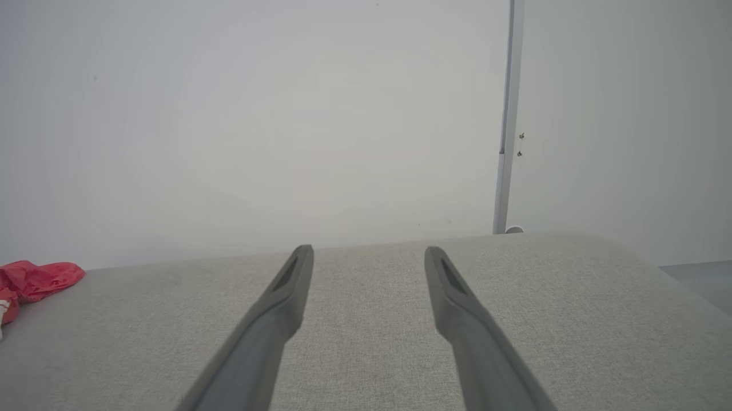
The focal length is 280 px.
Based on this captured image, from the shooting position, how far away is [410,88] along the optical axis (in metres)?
0.552

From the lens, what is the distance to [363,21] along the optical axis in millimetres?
504

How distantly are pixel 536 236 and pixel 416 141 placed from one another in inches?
11.18

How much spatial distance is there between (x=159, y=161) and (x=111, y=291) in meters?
0.273

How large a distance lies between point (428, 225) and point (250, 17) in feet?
1.773

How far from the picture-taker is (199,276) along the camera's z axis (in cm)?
43.4

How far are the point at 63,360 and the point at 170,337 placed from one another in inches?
4.95

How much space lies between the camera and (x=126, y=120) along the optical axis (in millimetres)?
541

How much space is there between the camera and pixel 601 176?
67.4 centimetres

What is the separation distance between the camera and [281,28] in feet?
1.629

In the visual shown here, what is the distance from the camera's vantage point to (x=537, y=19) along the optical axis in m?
0.543

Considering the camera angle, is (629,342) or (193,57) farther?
(193,57)

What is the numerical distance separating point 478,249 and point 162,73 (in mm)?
633

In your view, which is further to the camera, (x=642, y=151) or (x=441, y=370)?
(x=642, y=151)

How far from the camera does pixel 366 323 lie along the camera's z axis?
0.983ft

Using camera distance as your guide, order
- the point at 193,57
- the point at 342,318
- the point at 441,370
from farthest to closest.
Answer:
1. the point at 193,57
2. the point at 342,318
3. the point at 441,370

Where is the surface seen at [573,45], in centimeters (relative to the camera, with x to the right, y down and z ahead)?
(42.5, -32.7, 56.3)

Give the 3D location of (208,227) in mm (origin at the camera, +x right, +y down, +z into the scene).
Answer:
(-355, 52, 637)

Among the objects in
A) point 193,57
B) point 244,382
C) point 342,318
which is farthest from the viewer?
point 193,57

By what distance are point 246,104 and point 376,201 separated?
328mm

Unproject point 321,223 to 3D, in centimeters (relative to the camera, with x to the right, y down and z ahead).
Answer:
(-10.1, 4.3, 64.7)

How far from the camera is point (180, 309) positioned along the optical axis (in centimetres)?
35.5

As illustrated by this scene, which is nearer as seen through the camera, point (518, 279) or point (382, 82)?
point (518, 279)
